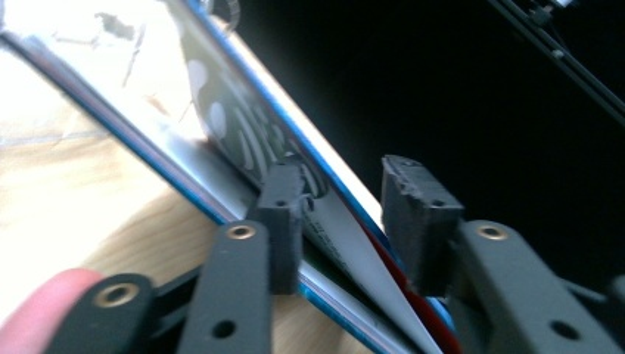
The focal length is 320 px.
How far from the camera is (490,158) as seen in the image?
116.0 centimetres

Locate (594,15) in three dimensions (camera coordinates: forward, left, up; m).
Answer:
(0.963, -0.853, 0.489)

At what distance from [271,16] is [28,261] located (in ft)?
4.465

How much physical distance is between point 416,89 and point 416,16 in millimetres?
249

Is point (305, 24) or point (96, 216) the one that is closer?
point (96, 216)

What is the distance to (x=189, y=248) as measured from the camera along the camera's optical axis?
273 millimetres

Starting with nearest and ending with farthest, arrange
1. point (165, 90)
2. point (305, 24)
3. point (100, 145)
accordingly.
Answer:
point (100, 145), point (165, 90), point (305, 24)

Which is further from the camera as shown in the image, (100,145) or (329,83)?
(329,83)

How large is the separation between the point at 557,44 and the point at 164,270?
1.232 m

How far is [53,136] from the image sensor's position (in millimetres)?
256

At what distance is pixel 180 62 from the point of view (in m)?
0.435

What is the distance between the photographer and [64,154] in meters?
0.253

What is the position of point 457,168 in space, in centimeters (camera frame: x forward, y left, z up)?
(122.0, -55.4, 3.2)

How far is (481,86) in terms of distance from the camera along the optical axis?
110.1 cm

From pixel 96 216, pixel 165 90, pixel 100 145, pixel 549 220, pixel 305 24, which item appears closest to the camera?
pixel 96 216

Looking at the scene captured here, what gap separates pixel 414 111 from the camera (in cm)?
122.3

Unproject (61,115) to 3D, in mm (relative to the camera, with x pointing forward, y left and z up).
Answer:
(270, 214, 52)

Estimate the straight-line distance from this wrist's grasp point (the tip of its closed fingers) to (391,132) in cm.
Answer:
122.7

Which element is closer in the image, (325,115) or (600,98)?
(600,98)

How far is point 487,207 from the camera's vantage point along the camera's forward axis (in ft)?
3.999

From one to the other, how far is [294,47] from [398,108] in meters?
0.510

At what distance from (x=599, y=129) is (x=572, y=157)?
0.107 meters

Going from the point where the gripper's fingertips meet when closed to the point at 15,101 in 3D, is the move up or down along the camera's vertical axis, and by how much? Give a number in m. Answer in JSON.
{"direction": "up", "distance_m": 0.068}

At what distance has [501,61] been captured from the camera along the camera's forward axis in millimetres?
1055

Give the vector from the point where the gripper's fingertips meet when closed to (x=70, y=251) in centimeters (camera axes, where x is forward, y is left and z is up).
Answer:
(10.1, 17.4, -4.3)

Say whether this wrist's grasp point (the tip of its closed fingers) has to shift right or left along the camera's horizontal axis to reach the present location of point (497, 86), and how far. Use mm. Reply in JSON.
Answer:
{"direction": "right", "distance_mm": 618}

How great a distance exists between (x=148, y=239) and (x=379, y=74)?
1148 millimetres
